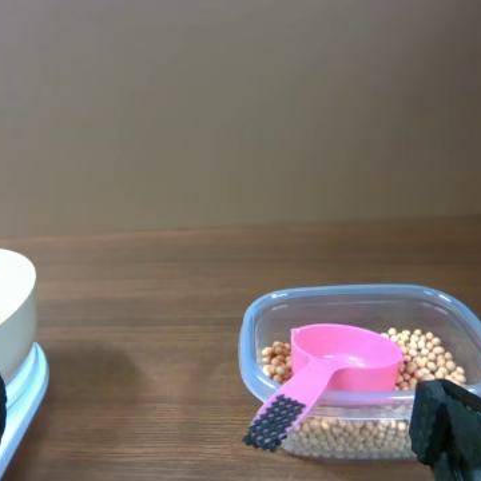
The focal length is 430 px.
- fingertip aim correction toward the container near (352, 428): right: 0.080 meters and down: 0.137 meters
- the pink plastic scoop lateral side relative to the gripper: right
- the container near (352, 428) approach depth from fingertips: 0.116 meters
- fingertip plane to the pink plastic scoop: 0.192 meters
